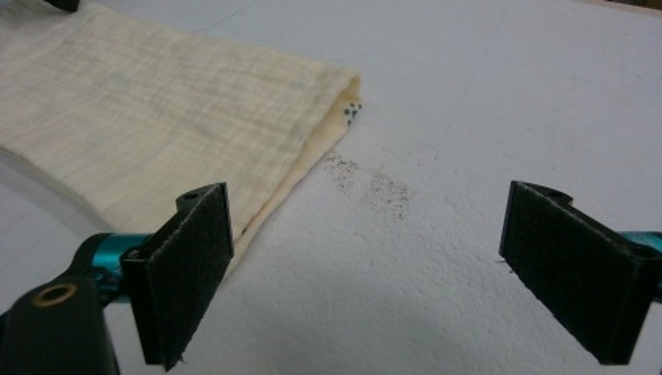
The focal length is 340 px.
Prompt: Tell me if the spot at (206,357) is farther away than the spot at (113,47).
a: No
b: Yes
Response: a

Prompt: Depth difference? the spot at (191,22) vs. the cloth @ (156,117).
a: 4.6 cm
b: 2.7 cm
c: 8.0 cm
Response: c

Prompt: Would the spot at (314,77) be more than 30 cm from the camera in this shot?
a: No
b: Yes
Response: a

